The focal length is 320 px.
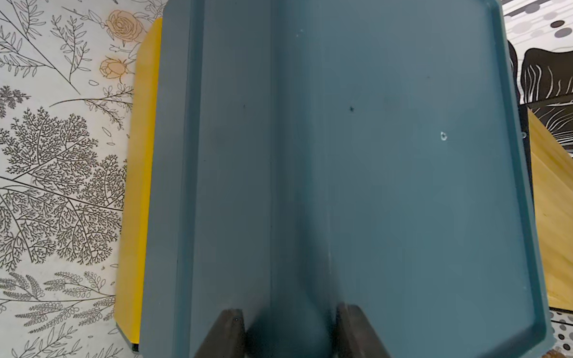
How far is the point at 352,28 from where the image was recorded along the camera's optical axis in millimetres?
128

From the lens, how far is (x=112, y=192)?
26.4 cm

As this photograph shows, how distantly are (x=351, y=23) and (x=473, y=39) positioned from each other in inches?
4.46

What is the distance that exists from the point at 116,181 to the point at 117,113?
53 mm

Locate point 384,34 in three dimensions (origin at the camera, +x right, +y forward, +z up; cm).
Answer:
(4.5, 14.1, 6.2)

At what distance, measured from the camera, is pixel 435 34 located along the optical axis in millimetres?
168

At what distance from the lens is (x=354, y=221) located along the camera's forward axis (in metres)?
0.118

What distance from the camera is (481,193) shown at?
18.0cm

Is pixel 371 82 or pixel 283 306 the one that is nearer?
pixel 283 306

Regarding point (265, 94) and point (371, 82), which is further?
point (371, 82)

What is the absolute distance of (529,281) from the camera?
0.201m

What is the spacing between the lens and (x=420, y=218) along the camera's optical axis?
144mm

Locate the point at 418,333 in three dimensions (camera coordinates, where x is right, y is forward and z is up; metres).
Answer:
(0.051, 0.134, -0.055)

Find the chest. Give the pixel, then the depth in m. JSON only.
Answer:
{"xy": [416, 146], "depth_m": 0.148}

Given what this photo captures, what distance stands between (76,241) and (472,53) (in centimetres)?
29.9

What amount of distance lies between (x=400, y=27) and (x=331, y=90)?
0.062 meters

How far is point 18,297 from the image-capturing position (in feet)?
0.747

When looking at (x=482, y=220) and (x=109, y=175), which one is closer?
(x=482, y=220)
